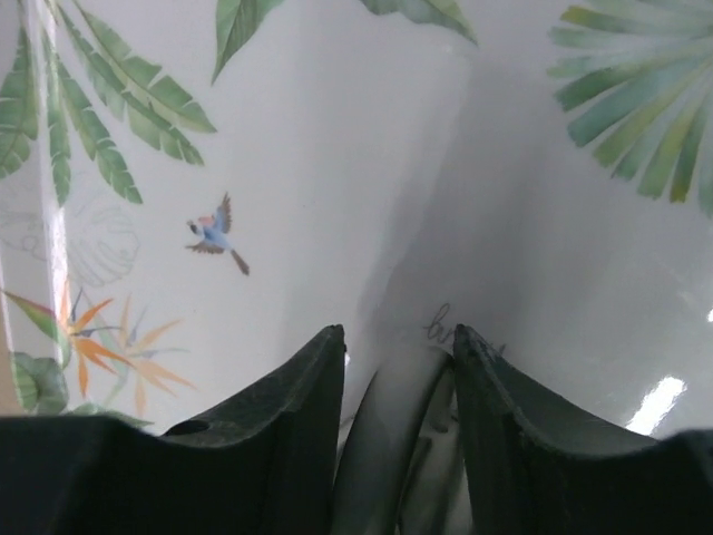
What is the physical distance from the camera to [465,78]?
132 millimetres

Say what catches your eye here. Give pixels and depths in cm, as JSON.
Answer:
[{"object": "tray", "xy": [256, 166], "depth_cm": 17.4}]

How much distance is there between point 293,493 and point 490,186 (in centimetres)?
10.1

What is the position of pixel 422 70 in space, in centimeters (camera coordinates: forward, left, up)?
(13.6, -1.9, 5.6)

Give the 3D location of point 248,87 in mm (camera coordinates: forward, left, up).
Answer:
(164, 35, 59)

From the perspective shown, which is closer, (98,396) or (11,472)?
(11,472)

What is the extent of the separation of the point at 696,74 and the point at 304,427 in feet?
0.386

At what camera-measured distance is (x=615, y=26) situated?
0.366 feet

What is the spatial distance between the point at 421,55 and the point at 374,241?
59 mm

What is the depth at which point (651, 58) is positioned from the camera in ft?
0.362

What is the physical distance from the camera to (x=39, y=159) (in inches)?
8.88

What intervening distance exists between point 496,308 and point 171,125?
0.134m

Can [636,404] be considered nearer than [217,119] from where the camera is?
Yes

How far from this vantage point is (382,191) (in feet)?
0.507

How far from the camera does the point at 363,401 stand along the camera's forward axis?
17.9 cm

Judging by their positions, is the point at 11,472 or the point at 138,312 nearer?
the point at 11,472

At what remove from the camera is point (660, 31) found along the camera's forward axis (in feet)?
0.353

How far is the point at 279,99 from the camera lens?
161mm
